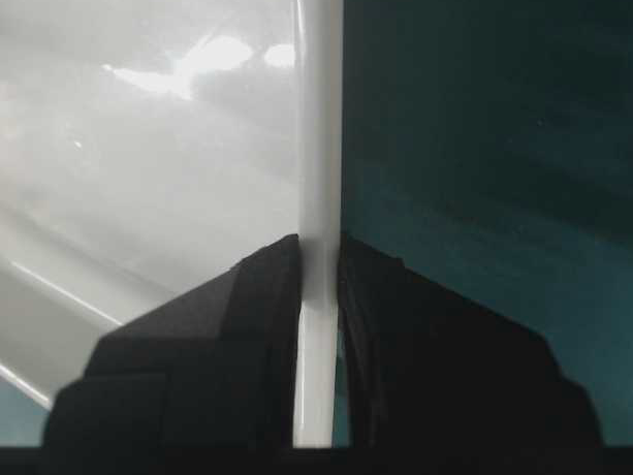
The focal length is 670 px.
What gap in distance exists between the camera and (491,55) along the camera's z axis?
16.0 cm

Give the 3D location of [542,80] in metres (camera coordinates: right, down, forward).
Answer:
(0.052, -0.037, 0.156)

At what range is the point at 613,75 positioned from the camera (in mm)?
147

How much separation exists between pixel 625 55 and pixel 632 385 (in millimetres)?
85

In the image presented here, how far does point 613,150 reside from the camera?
0.153 meters

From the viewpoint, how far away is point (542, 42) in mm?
153

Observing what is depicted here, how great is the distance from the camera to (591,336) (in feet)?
0.576

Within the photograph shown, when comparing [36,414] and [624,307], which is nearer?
[624,307]

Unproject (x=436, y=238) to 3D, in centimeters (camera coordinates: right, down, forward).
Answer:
(3.3, 0.0, 18.8)

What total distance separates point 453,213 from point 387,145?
0.026 m

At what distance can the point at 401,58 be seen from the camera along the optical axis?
172 millimetres

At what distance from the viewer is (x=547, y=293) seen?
0.177 meters

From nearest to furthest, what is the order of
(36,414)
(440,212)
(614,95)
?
(614,95), (440,212), (36,414)

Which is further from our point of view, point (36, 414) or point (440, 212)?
point (36, 414)

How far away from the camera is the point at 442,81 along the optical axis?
169mm

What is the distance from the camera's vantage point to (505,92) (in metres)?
0.162

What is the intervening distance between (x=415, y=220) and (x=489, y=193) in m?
0.023

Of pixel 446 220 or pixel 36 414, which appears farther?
pixel 36 414

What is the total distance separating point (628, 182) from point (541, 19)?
4.2cm

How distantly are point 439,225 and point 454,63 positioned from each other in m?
0.044

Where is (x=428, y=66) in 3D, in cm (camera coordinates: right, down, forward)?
(2.8, -4.3, 17.0)

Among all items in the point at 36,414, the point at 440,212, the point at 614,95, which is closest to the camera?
the point at 614,95
